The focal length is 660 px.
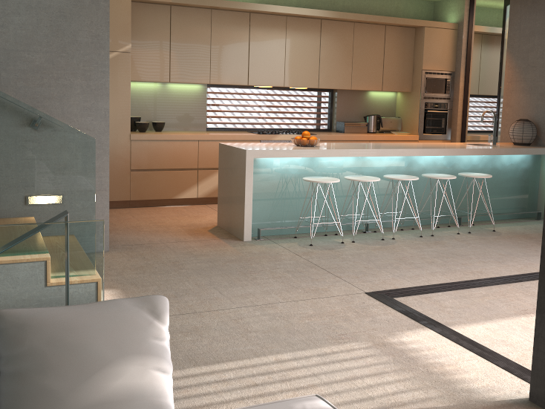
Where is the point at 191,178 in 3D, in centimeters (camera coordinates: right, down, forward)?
(-102, -33, 828)

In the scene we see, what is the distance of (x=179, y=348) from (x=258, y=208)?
298cm

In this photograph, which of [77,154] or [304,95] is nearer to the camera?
[77,154]

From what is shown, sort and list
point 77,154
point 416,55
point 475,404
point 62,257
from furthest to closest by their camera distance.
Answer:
point 416,55
point 77,154
point 475,404
point 62,257

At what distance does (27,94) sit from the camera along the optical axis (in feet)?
17.9

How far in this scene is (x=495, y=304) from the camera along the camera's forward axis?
4774 mm

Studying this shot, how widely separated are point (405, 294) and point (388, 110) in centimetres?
557

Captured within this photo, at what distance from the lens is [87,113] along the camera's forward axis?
5.67m

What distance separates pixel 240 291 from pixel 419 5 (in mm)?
6731

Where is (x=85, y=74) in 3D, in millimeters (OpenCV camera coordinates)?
(-1593, -1108, 5604)

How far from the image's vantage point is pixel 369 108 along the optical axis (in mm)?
9853

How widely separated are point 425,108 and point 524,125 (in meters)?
1.79

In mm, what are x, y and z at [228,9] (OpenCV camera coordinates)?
(-561, -2479, 8242)

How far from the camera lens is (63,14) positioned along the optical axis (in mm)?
5454

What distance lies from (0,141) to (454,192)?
517cm

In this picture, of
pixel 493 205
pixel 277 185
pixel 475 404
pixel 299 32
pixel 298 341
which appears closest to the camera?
pixel 475 404

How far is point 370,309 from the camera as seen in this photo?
4546 millimetres

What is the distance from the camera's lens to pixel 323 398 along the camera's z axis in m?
2.40

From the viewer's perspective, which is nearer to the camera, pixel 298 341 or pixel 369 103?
pixel 298 341

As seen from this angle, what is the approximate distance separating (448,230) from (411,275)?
205 cm

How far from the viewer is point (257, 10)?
8.24 m

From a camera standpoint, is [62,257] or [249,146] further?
[249,146]

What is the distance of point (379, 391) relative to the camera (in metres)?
3.31
